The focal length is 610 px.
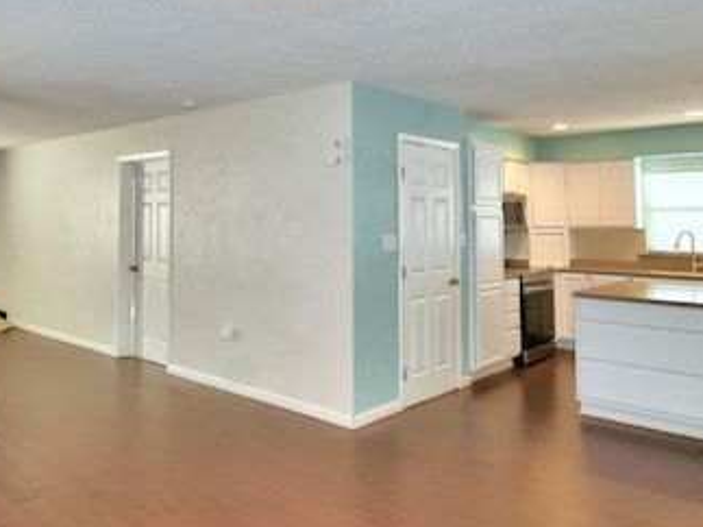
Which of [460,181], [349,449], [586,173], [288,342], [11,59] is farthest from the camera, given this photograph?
[586,173]

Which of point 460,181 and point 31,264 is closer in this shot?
point 460,181

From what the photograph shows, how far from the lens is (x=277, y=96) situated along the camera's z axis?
472cm

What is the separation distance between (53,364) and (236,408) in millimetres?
2377

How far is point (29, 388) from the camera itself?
503 centimetres

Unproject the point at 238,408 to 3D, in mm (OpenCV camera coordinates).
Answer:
(-906, 1108, 4790)

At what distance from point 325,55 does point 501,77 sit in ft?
4.58

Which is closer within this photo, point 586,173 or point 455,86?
point 455,86

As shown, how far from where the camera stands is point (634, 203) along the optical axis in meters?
7.11

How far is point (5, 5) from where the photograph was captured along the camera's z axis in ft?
8.08

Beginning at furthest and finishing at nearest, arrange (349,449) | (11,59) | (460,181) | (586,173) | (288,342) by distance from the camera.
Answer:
1. (586,173)
2. (460,181)
3. (288,342)
4. (349,449)
5. (11,59)

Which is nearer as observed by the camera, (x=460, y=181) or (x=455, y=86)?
(x=455, y=86)

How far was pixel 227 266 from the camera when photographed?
5183 millimetres

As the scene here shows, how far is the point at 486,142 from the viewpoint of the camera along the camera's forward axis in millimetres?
6340

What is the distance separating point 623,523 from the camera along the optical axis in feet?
11.0

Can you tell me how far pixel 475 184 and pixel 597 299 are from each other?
1.54 meters

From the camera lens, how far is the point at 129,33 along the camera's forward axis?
2.98 m

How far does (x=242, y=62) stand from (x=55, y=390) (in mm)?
3305

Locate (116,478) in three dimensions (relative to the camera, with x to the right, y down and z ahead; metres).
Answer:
(-1.35, 1.21, 3.44)

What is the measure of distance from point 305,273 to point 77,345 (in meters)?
3.65

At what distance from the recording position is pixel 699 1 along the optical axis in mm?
2917

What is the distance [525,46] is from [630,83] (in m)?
1.48

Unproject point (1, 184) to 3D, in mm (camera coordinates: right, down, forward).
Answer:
(-4962, -1108, 7856)
